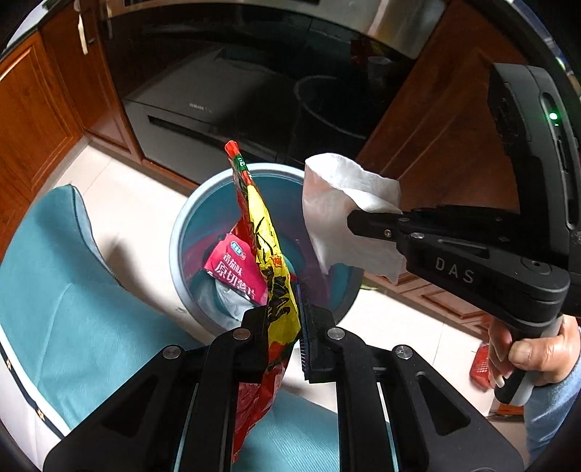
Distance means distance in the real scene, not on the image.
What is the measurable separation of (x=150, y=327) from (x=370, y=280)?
2.236ft

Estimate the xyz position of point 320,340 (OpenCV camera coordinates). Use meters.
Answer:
(0.014, 0.040, 0.077)

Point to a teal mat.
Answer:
(61, 290)

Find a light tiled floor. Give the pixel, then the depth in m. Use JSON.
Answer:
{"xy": [134, 189], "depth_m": 0.707}

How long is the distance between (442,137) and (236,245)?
1.255 ft

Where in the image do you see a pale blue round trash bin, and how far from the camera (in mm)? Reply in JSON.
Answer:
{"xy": [180, 232], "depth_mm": 240}

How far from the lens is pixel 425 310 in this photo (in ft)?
2.377

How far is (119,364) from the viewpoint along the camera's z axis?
0.417 feet

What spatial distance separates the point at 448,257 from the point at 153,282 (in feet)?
2.402

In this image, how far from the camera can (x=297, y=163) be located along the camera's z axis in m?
0.382

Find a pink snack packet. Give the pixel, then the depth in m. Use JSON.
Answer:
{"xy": [236, 267], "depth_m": 0.406}

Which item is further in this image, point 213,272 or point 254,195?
point 213,272

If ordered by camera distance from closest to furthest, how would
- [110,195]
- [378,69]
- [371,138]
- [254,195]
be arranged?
[254,195] → [378,69] → [371,138] → [110,195]

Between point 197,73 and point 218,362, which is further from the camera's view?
point 197,73

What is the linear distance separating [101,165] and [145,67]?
0.694m

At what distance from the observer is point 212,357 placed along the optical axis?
0.204ft

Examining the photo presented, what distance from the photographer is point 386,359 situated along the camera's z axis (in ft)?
0.213

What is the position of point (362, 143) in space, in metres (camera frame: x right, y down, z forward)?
(0.112, -0.132, 0.284)

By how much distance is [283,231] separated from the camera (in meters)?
0.411

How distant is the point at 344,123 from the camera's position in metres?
0.270

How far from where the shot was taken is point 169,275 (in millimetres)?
626
